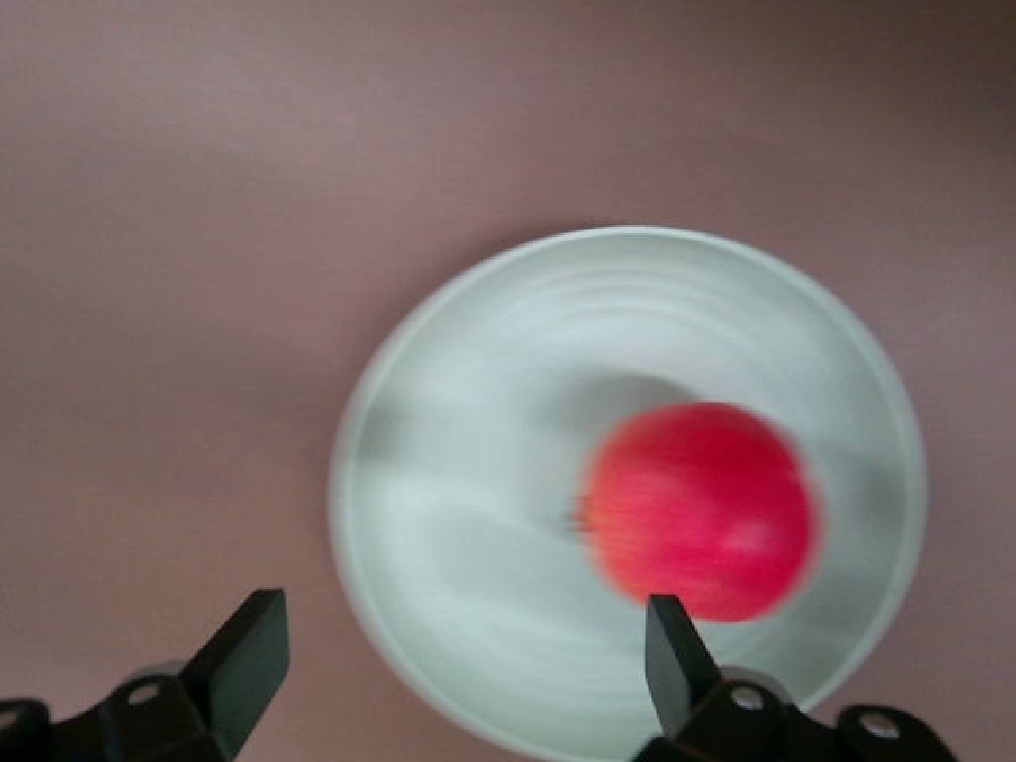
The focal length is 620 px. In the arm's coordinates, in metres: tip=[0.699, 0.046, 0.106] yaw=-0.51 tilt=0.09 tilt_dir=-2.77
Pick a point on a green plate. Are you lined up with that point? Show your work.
Green plate: at (461, 475)
Spot straight below the gripper: (497, 482)
Offset right in the image ≈ -0.015 m
Offset up in the image ≈ 0.003 m
Image right, in the arm's axes = (cos(yaw), sin(yaw)) = (cos(-0.51), sin(-0.51)) = (0.873, -0.488)
Image up, in the arm's axes = (-sin(yaw), cos(yaw)) = (0.488, 0.873)
Move = offset right × image right + offset up × image up = -0.015 × (0.873, -0.488) + 0.003 × (0.488, 0.873) = (-0.012, 0.010) m
Goal = tip + move = (0.699, 0.046) + (-0.012, 0.010) = (0.687, 0.056) m
Distance to move = √((-0.012)² + 0.010²) = 0.016 m
Lined up (within 0.02 m)? 0.016 < 0.02, so yes
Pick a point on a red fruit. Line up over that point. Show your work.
Red fruit: at (702, 508)
Spot straight below the gripper: (497, 482)
Offset right in the image ≈ 0.070 m
Offset up in the image ≈ 0.013 m (measured parallel to the ground, though from here the point appears below the landing spot)
Image right, in the arm's axes = (cos(yaw), sin(yaw)) = (cos(-0.51), sin(-0.51)) = (0.873, -0.488)
Image up, in the arm's axes = (-sin(yaw), cos(yaw)) = (0.488, 0.873)
Move = offset right × image right + offset up × image up = 0.070 × (0.873, -0.488) + 0.013 × (0.488, 0.873) = (0.067, -0.023) m
Goal = tip + move = (0.699, 0.046) + (0.067, -0.023) = (0.766, 0.023) m
Distance to move = √(0.067² + (-0.023)²) = 0.071 m
Lined up before moving (within 0.02 m)? 0.071 ≥ 0.02, so no
